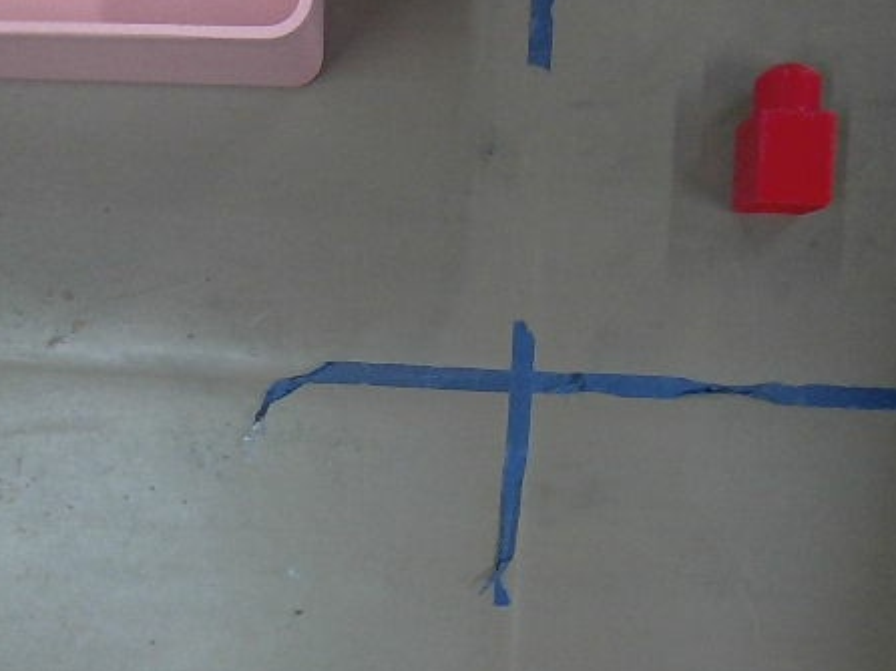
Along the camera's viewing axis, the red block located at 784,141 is 37.2 cm out.
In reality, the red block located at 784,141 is 4.1 cm wide.
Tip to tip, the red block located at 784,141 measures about 6.2 cm.
